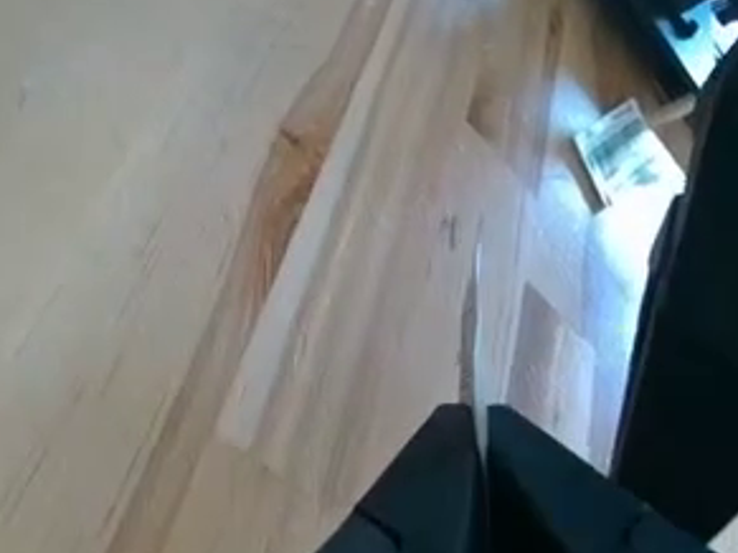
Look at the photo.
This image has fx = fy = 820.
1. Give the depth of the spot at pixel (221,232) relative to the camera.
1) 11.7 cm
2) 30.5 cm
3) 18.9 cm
3
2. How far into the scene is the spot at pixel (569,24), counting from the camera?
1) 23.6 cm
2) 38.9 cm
2
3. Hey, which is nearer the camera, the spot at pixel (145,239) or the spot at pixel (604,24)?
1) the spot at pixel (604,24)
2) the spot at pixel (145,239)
2
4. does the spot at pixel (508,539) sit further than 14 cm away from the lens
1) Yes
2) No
2
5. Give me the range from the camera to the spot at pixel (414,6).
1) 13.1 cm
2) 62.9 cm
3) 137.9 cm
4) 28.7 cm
4
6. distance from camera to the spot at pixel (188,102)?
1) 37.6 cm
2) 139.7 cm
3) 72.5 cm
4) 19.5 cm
4
